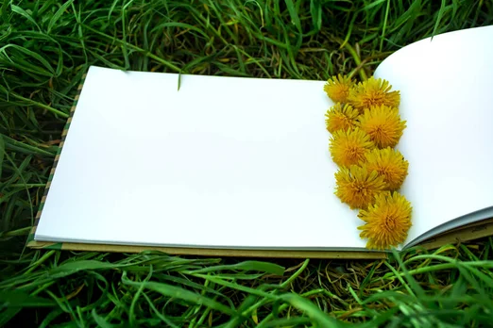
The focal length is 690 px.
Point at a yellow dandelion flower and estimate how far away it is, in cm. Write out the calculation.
Location: (385, 221)
Edges: (369, 248), (401, 195)
Size in pixels = sqrt((401 - 369)^2 + (248 - 195)^2) = 62 px
True size: about 4.0 cm
Depth = focal length * true size / size in pixels = 690 * 4.0 / 62 = 44.5 cm
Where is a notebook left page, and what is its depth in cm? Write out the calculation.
Location: (199, 166)
Edges: (60, 160), (335, 169)
Size in pixels = sqrt((335 - 60)^2 + (169 - 160)^2) = 275 px
True size: about 19.4 cm
Depth = focal length * true size / size in pixels = 690 * 19.4 / 275 = 48.7 cm
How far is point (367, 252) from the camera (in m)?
0.462
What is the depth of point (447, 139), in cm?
45.5
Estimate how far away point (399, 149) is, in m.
0.480
